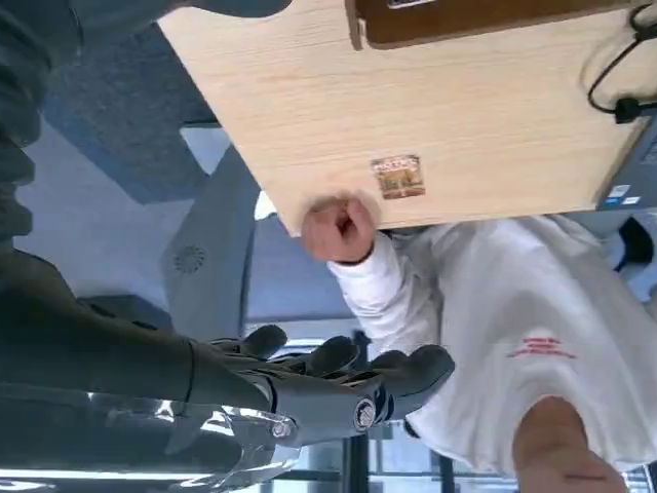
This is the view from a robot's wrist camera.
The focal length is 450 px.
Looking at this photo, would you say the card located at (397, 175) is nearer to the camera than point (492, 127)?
No.
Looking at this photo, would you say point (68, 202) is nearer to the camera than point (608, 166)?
No.
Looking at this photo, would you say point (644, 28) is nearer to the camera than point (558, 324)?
Yes.
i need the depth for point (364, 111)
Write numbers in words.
Four hundred thirty-five millimetres.
